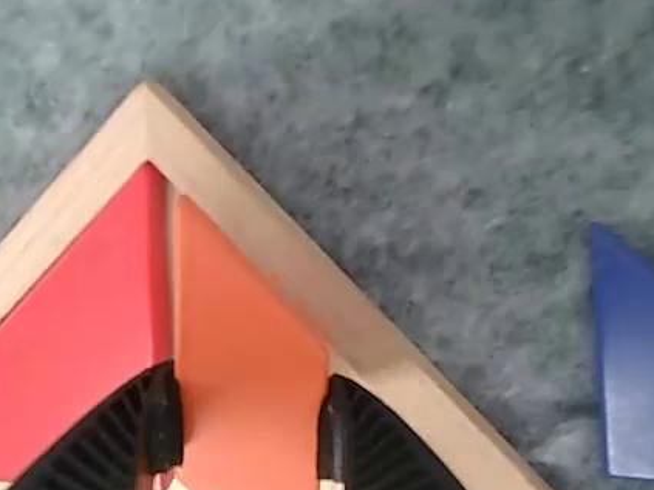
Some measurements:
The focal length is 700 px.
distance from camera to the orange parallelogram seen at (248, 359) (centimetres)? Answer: The depth is 12.0 centimetres.
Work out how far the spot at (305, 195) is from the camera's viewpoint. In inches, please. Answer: Roughly 5.5 inches from the viewpoint.
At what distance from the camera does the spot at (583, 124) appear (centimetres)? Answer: I'd estimate 12.9 centimetres.
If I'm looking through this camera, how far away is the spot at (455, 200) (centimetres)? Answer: The depth is 13.4 centimetres.
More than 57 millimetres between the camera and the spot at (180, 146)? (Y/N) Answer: Y
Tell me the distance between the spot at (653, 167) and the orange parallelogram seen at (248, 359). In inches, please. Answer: That's roughly 3.0 inches.
